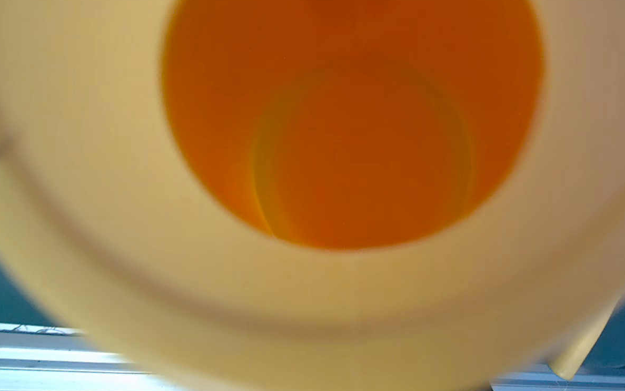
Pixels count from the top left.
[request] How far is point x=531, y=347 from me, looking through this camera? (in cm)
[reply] I'd say 5.8 cm.
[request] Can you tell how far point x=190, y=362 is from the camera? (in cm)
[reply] I'd estimate 6.7 cm.
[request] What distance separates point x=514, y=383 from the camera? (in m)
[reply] The depth is 0.369 m.
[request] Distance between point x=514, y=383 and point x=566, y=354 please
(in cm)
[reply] That's roughly 7.5 cm.
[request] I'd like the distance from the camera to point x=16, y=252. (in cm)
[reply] Estimated at 7.3 cm.
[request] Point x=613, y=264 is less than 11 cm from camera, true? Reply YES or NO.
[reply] YES
